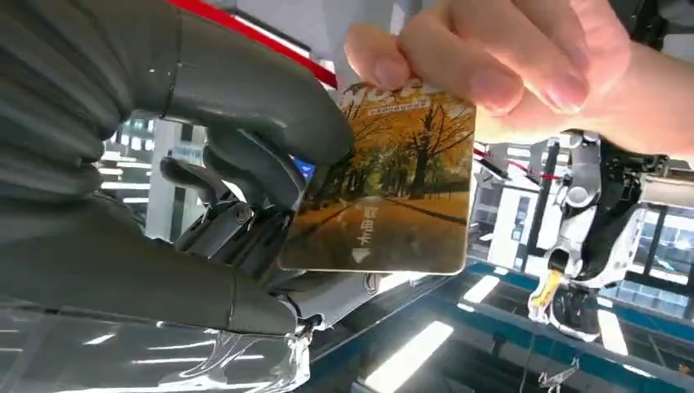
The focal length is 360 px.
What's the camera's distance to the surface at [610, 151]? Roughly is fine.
5 feet from the camera.

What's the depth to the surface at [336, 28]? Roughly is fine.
Somewhere near 4 feet.

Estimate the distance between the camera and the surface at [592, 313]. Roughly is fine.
5 feet, roughly.

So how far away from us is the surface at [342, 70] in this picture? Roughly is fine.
I'd say 4 feet.

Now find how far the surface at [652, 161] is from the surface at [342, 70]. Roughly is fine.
About 4 feet.

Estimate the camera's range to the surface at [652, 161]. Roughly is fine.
The depth is 5 feet.

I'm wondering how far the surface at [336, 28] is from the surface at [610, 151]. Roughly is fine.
Close to 4 feet.

